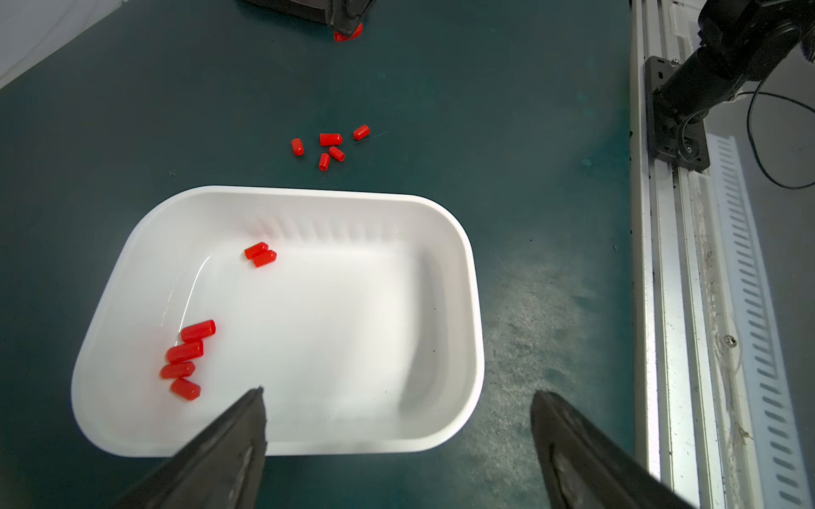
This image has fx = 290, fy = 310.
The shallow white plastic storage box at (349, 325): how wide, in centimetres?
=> 16.5
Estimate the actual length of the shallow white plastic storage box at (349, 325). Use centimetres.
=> 24.3
